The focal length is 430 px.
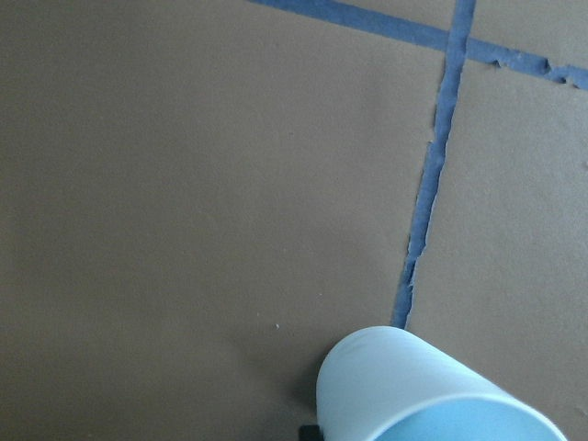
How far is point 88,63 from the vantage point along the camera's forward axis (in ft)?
0.60

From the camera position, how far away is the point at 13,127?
17.9 cm

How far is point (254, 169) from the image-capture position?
7.59 inches

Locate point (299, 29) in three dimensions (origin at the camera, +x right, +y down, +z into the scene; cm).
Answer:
(0.2, -8.7, 19.2)

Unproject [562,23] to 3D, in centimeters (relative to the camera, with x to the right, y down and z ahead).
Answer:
(13.2, -9.8, 20.8)

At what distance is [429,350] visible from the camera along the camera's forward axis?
0.19 metres

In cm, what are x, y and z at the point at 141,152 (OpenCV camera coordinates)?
(-6.7, -3.1, 18.6)

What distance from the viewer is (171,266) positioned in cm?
19.1

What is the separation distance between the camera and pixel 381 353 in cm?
18.1

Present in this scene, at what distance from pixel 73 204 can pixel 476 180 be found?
0.18m

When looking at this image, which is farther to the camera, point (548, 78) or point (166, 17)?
point (548, 78)

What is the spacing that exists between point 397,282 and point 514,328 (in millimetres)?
66

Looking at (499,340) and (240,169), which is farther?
(499,340)

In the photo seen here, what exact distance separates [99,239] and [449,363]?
163 mm

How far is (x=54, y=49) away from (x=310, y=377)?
18.3 centimetres

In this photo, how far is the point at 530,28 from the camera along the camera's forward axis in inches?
8.11

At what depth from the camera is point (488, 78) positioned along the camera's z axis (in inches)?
8.06

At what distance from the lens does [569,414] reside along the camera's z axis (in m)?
0.22

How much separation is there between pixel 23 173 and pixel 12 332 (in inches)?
2.70

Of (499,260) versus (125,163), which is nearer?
(125,163)

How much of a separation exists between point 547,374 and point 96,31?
268mm
